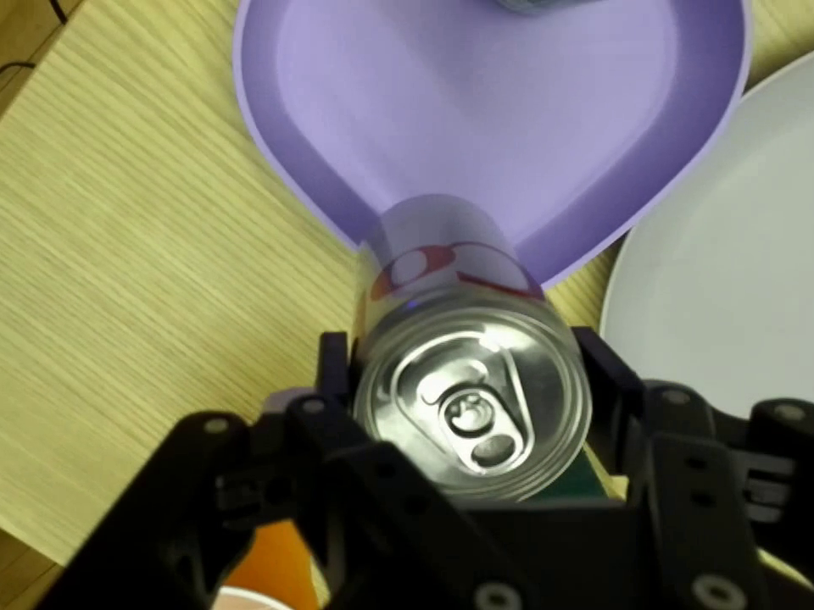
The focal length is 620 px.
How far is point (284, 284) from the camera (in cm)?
30.7
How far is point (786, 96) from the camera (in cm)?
27.7
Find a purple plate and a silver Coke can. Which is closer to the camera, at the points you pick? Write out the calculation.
Purple plate: pixel (546, 115), depth ≈ 27.9 cm
Silver Coke can: pixel (467, 358), depth ≈ 14.3 cm
Comparison: 14.3 < 27.9
Closer: silver Coke can
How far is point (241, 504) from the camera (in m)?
0.115
